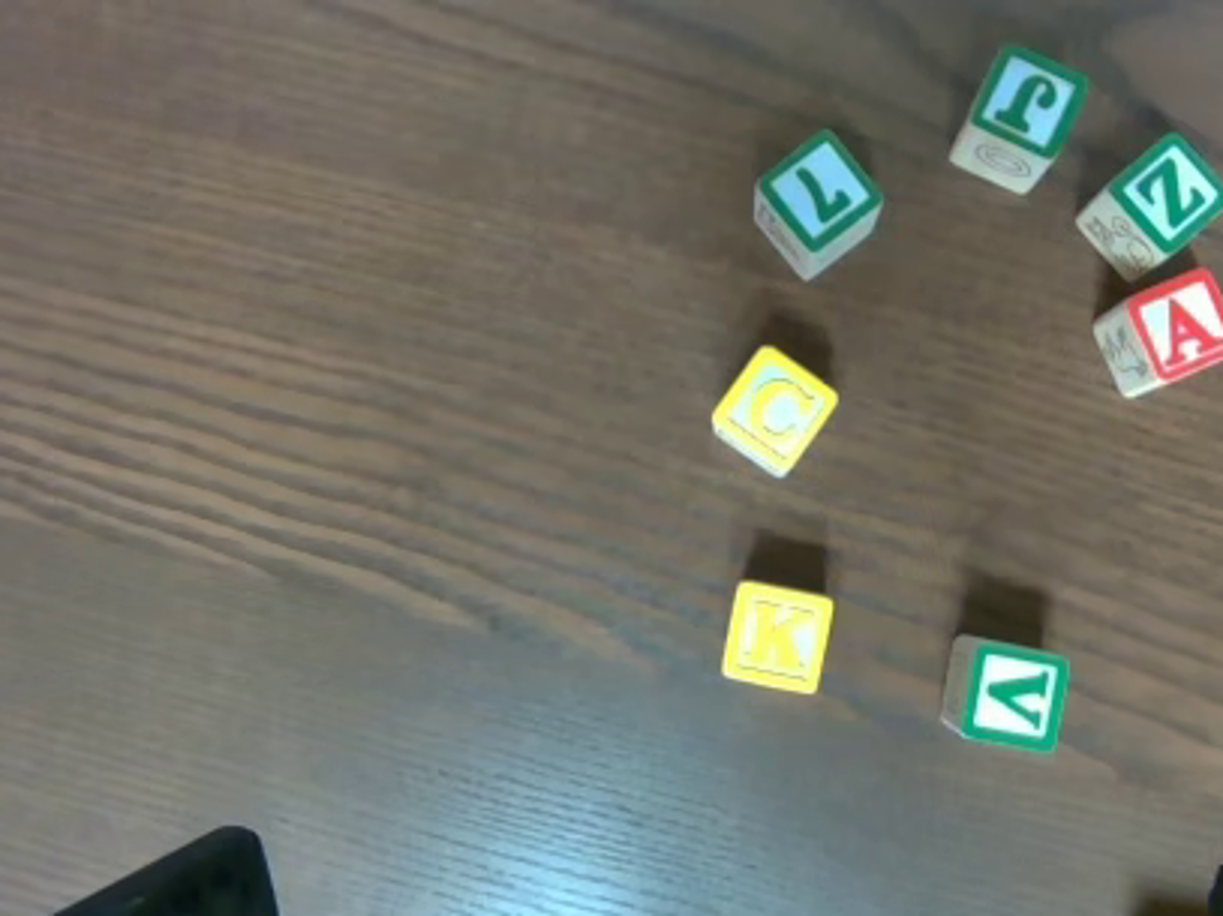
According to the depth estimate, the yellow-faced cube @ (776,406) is 30.4 centimetres from the camera.
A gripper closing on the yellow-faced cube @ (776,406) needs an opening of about 3.0 centimetres.
